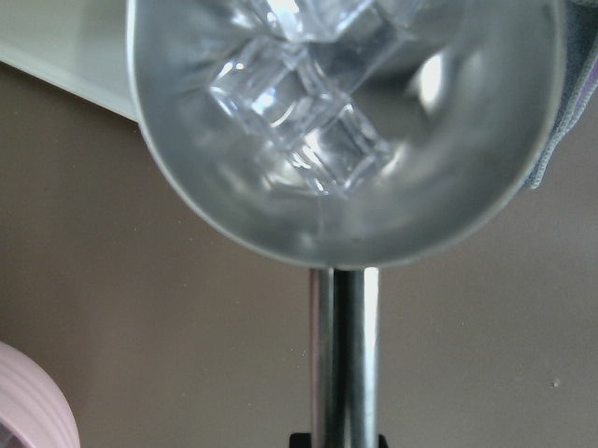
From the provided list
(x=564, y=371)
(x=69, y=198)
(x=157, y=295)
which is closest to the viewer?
(x=69, y=198)

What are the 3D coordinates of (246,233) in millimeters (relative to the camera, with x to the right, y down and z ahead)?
(-12, 2, 96)

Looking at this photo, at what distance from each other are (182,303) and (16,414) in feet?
0.371

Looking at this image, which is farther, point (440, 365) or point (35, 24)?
point (440, 365)

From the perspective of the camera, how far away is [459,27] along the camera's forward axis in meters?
0.100

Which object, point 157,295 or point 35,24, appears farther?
point 157,295

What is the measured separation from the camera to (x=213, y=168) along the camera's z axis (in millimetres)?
99

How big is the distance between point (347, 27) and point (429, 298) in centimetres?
25.9

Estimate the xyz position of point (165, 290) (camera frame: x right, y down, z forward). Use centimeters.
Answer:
(-9.4, 4.8, 30.3)

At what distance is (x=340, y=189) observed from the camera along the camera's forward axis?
0.099 m

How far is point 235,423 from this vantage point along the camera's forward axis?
13.09 inches

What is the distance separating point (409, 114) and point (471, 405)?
321mm

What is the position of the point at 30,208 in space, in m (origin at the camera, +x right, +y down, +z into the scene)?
(-0.176, -0.009, 0.282)

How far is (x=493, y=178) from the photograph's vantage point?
10.2 centimetres

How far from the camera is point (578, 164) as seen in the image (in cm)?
30.7

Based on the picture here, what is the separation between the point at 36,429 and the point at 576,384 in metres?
0.388

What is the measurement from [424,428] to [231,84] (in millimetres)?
339

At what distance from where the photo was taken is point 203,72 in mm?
99

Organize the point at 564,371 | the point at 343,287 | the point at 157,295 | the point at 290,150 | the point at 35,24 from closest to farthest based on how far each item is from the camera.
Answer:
the point at 343,287 < the point at 290,150 < the point at 35,24 < the point at 157,295 < the point at 564,371

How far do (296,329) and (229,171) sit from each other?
9.34 inches

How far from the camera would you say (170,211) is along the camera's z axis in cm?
29.0

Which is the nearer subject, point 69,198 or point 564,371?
point 69,198

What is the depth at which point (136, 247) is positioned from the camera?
0.294m
